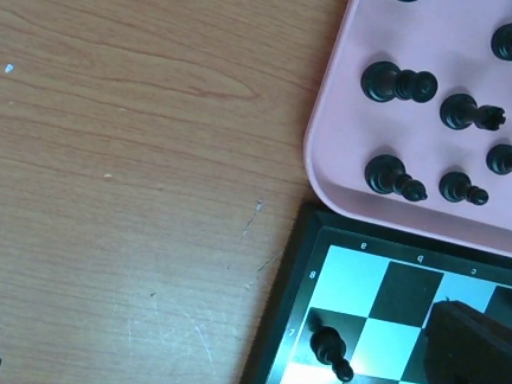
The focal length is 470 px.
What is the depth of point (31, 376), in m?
0.23
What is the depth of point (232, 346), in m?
0.24
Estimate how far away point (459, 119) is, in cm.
21.8
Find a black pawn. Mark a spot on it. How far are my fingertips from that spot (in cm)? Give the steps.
Where the fingertips would meet: pixel (212, 330), depth ≈ 9.5 cm
Black pawn: pixel (331, 347), depth ≈ 22.4 cm
Ahead = object depth − fingertip depth = 22.4 − 9.5 = 12.9 cm
Right of the fingertips ≈ 5.9 cm
Down from the fingertips ≈ 5.5 cm
Distance = √(ahead² + right² + down²) = √(12.9² + 5.9² + 5.5²) = 15.2 cm
